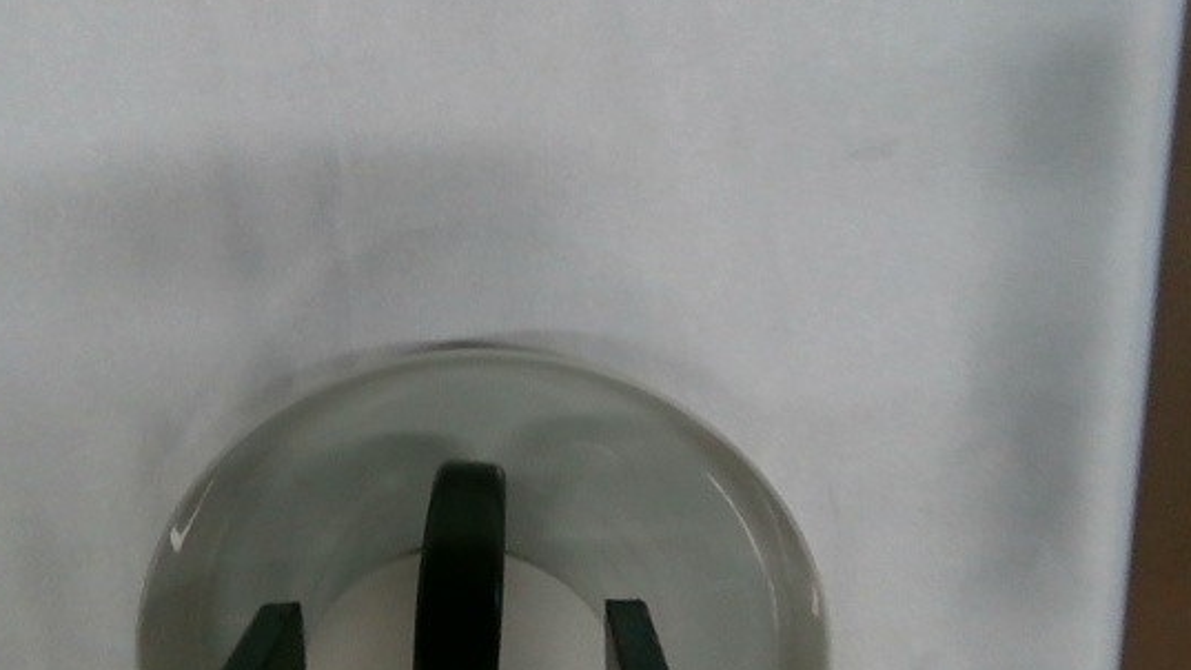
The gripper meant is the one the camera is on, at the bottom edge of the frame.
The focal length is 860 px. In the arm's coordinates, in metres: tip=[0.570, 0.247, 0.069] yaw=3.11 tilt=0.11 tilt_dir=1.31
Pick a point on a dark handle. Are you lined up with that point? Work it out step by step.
Dark handle: at (455, 586)
Going straight down, the gripper lands at: (452, 639)
Error right in the picture ~ 0.001 m
Error up in the picture ~ 0.011 m
Picture right, in the arm's axes = (cos(yaw), sin(yaw)) = (cos(3.11), sin(3.11)) = (-1.000, 0.032)
Picture up, in the arm's axes = (-sin(yaw), cos(yaw)) = (-0.032, -1.000)
Move = error right * picture right + error up * picture up = 0.001 * (-1.000, 0.032) + 0.011 * (-0.032, -1.000) = (-0.001, -0.011) m
Target = tip + move = (0.570, 0.247) + (-0.001, -0.011) = (0.569, 0.236) m
Distance to move = sqrt((-0.001)**2 + (-0.011)**2) = 0.011 m
Lined up (within 0.02 m)? 0.011 < 0.02, so yes
